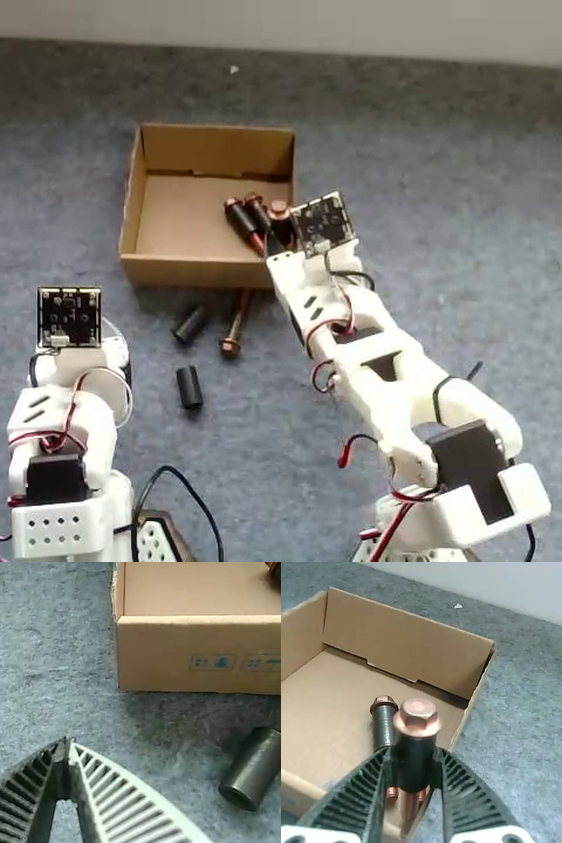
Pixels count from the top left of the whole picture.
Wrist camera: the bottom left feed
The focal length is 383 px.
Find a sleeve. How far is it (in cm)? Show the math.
Pixel: (254, 768)
Edges: (234, 804), (276, 730)
Size in the image = √((276 − 234)² + (804 − 730)²) = 85 px
Real size ≈ 3.7 cm
Distance from the camera = focal length × real size ÷ size in the image = 383 × 3.7 ÷ 85 = 16.7 cm
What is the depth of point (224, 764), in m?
0.181
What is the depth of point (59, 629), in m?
0.233
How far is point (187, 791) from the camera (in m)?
0.177
